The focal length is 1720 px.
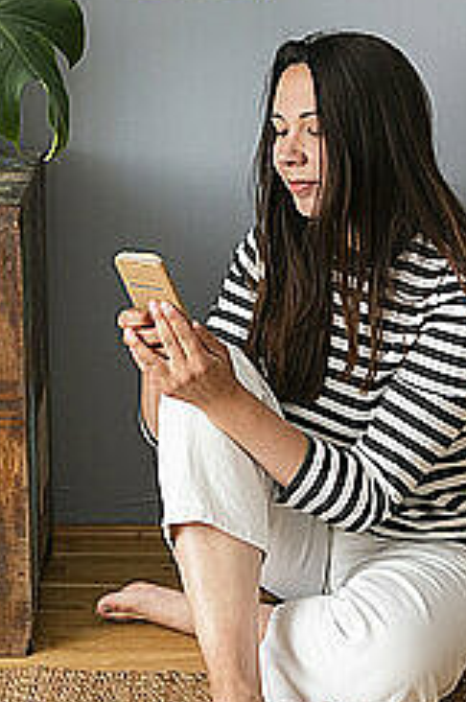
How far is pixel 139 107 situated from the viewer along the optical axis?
255cm

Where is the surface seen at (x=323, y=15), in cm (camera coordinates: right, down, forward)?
(13, -49, 250)

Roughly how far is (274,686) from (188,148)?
2.75 feet

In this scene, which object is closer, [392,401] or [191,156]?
[392,401]

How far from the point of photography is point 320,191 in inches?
84.8

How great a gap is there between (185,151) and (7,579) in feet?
2.29

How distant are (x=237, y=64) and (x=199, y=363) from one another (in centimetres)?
69

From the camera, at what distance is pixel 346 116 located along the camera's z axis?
212 cm

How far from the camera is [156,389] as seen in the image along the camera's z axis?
211 cm

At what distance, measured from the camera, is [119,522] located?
273 cm

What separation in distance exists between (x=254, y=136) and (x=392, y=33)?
0.26m

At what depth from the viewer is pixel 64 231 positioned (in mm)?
2600

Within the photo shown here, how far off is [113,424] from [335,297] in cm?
58

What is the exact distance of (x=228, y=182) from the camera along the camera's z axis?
2.58m

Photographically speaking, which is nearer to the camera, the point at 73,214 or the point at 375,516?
the point at 375,516

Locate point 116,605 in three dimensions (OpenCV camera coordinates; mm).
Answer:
(-162, 350, 2425)

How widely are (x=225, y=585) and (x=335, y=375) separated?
0.34 metres

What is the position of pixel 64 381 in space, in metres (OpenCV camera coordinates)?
(-0.26, 0.05, 2.67)

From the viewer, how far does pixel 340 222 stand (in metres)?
2.17

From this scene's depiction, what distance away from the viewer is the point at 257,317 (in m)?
2.29
